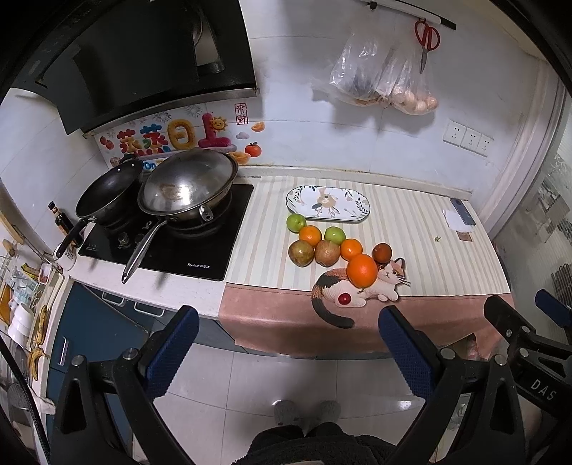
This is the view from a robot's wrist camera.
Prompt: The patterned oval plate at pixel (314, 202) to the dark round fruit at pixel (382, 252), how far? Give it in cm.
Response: 28.7 centimetres

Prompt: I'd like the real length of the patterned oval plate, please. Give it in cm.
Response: 28.0 centimetres

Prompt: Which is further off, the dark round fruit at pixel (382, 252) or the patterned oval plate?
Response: the patterned oval plate

